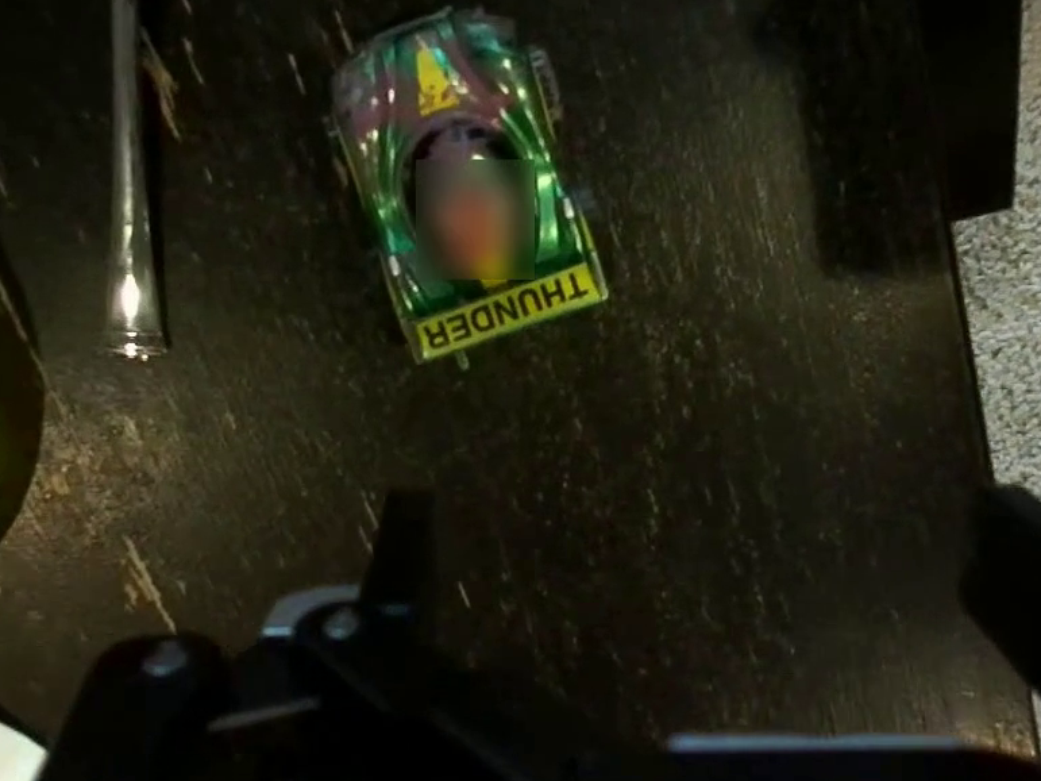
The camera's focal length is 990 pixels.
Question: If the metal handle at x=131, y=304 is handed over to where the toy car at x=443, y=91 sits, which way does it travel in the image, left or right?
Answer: Right.

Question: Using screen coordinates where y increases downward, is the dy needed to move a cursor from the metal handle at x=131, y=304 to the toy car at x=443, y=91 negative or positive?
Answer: Negative.

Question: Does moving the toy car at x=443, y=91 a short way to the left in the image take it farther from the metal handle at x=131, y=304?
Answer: No.

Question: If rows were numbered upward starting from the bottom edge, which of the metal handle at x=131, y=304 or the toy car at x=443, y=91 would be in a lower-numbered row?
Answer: The metal handle.

